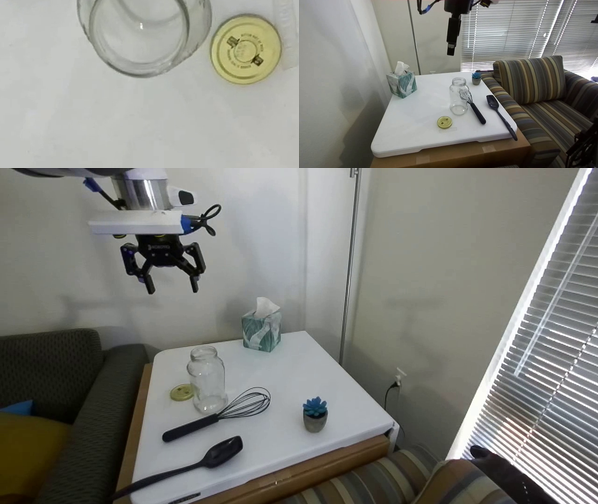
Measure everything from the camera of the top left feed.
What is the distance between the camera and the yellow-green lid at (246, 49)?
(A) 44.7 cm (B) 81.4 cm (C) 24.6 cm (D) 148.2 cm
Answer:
A
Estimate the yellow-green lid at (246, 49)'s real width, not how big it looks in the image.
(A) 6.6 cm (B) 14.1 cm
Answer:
A
